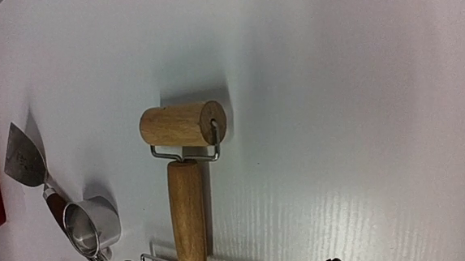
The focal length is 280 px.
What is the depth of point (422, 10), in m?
0.146
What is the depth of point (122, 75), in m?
0.249
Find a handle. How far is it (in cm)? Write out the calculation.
Position in the image: (184, 174)
Edges: (171, 218), (204, 216)
Size in pixels = √((204 − 171)² + (218 − 216)²) = 33 px
Actual size ≈ 2.5 cm
Depth = focal length × actual size ÷ size in pixels = 280 × 2.5 ÷ 33 = 21.2 cm
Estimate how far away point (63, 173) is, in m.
0.303
